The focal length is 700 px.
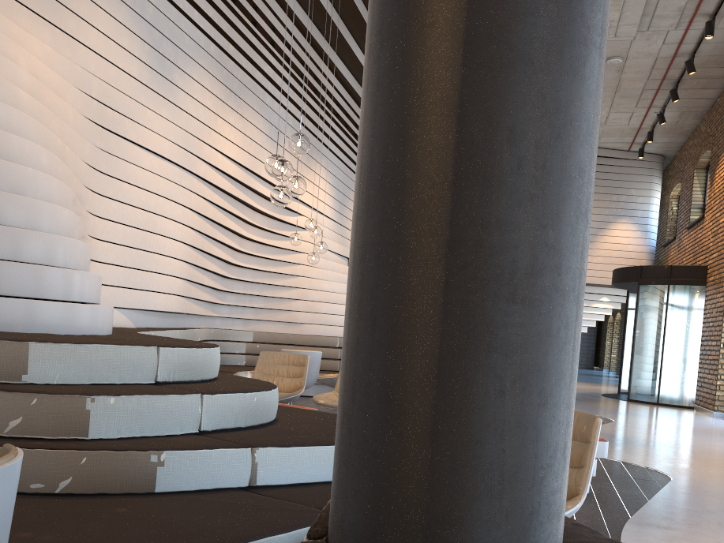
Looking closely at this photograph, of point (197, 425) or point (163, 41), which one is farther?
point (163, 41)

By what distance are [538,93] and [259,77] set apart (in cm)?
820

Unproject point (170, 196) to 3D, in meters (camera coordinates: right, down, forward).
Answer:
(-1.85, -0.71, 6.81)

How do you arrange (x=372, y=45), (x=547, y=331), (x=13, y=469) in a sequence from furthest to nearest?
1. (x=13, y=469)
2. (x=372, y=45)
3. (x=547, y=331)

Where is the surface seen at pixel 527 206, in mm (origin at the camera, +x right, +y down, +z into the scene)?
(225, -87, 971)

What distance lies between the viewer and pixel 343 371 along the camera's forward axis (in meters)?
1.09

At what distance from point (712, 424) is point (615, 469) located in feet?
18.8

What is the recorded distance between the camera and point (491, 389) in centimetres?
94

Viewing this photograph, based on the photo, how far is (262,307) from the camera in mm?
10396

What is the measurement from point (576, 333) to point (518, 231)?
19 centimetres

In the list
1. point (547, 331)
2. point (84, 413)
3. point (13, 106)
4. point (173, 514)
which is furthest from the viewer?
point (13, 106)

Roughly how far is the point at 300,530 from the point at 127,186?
4.52m

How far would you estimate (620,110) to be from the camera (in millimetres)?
15599

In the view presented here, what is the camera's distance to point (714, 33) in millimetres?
11705

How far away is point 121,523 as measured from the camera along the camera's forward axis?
6.97 ft

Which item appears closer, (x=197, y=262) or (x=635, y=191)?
(x=197, y=262)

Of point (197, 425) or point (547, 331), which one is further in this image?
point (197, 425)

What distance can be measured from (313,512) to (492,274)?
1764mm

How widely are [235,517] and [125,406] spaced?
2.20 ft

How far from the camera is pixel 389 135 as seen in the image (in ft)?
3.40

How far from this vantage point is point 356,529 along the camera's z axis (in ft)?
3.25

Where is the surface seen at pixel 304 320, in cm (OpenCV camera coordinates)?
(-90, 77, 1079)

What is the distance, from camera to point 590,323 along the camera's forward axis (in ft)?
64.9
